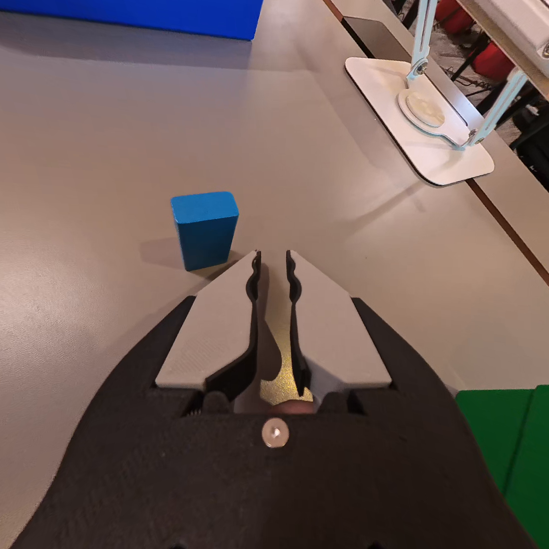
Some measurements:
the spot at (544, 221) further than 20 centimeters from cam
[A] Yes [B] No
A
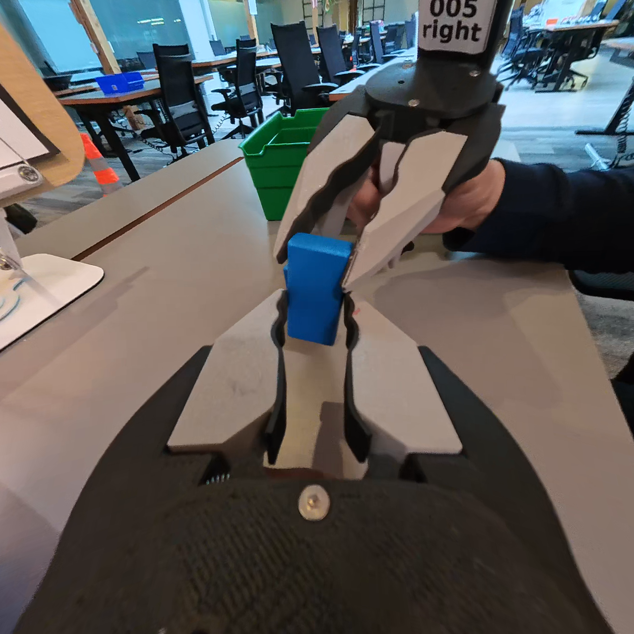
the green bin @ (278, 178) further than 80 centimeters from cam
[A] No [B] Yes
A
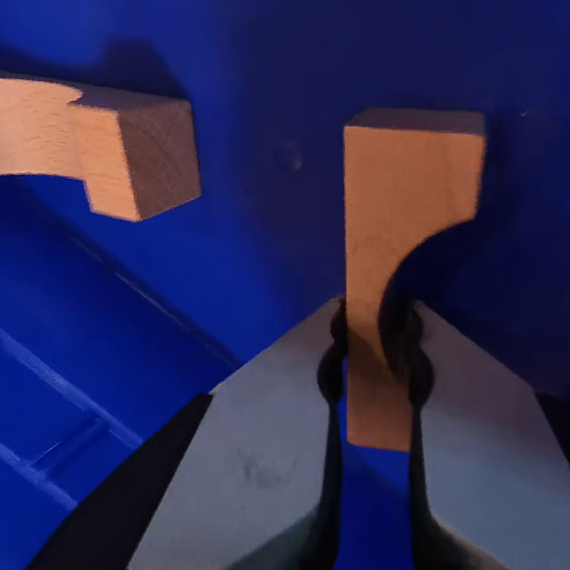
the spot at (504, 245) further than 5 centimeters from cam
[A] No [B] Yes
B
